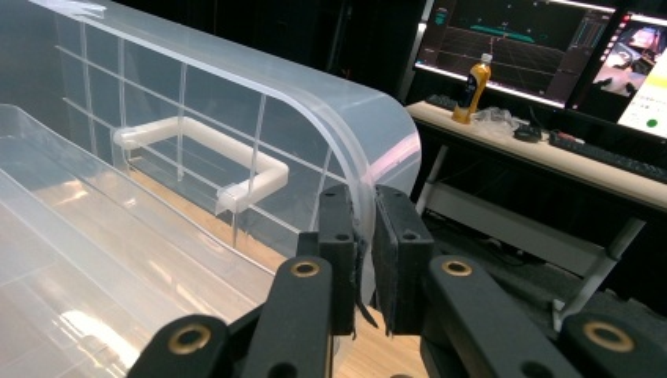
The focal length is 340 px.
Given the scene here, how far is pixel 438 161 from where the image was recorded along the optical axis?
1529 mm

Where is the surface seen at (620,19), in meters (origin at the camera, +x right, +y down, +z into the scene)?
(0.946, -0.556, 1.119)

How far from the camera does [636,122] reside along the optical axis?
46.91 inches

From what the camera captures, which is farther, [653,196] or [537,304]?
[537,304]

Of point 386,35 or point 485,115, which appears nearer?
point 485,115

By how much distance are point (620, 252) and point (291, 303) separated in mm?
1656

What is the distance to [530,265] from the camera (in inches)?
71.78

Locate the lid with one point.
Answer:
[346, 118]

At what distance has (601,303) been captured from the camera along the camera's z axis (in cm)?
167.3

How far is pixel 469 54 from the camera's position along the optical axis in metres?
1.362

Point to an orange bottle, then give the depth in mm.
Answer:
[475,82], 1125 mm

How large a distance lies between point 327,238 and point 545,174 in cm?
102.9

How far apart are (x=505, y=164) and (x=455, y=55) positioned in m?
0.636

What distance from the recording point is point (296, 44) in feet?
5.380

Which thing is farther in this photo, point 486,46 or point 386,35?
point 386,35

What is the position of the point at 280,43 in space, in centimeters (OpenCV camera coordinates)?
(-25.4, -71.3, 167.1)

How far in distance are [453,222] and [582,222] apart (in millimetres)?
615

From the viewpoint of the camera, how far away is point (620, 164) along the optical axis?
3.621 feet

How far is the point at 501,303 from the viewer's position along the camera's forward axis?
0.060 m
